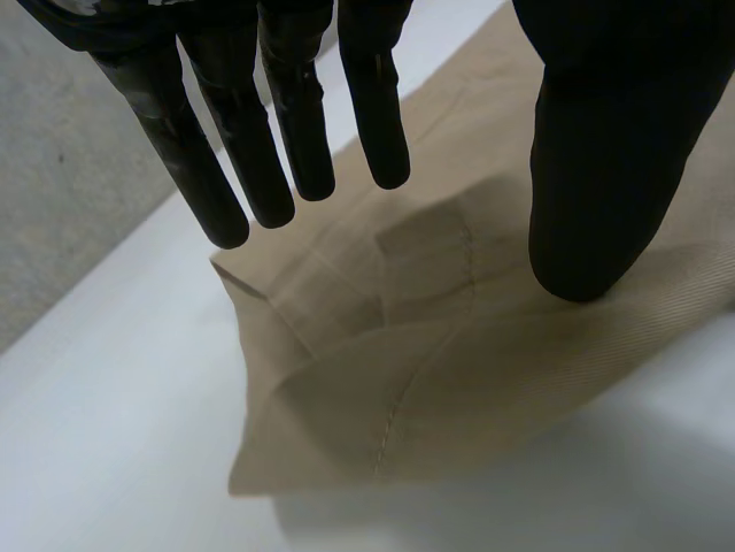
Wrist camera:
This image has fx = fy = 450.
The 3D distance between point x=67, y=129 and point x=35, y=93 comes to 4 centimeters.
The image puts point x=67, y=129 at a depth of 46 centimeters.
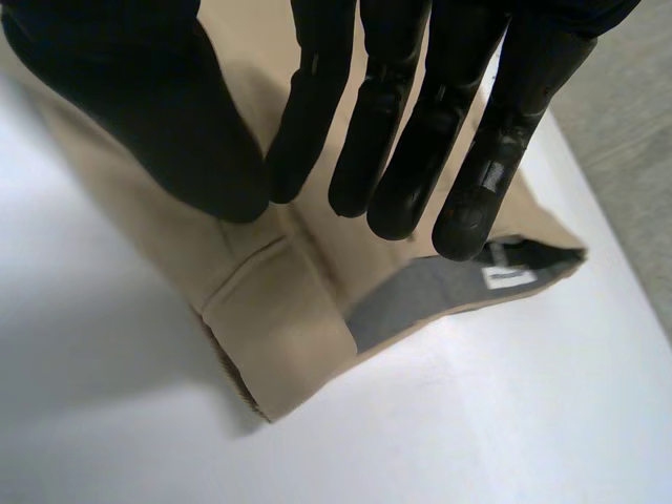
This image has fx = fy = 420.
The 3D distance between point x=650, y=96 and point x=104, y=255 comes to 77 centimeters.
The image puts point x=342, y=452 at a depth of 17 centimeters.
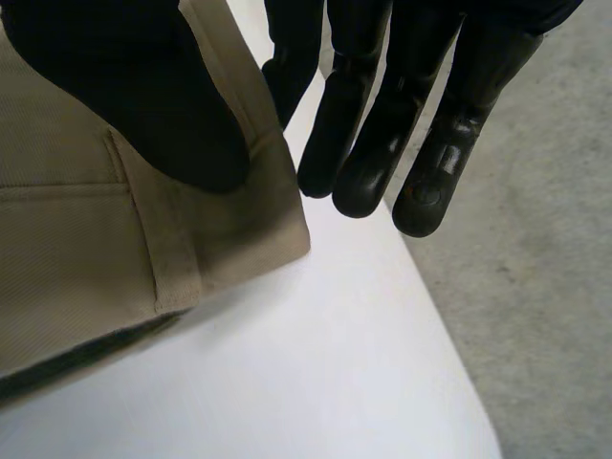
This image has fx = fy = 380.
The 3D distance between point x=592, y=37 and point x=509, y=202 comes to 22 centimeters.
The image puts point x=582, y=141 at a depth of 47 centimeters.
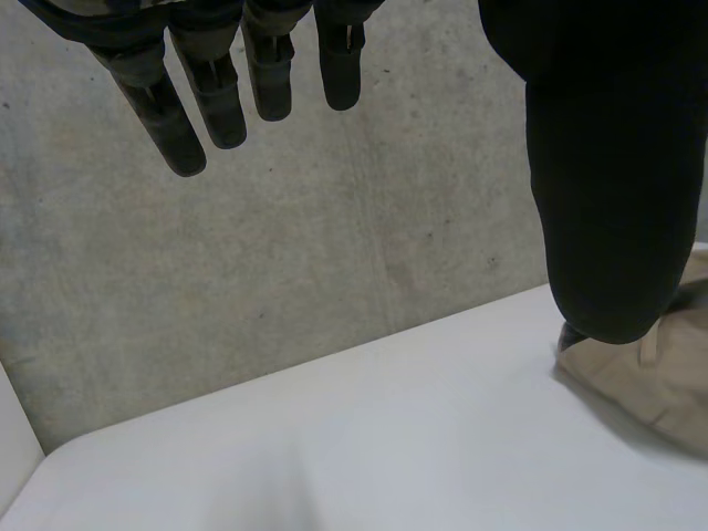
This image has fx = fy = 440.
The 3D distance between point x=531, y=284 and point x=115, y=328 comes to 72 centimeters.
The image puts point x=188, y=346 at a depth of 68 centimeters.
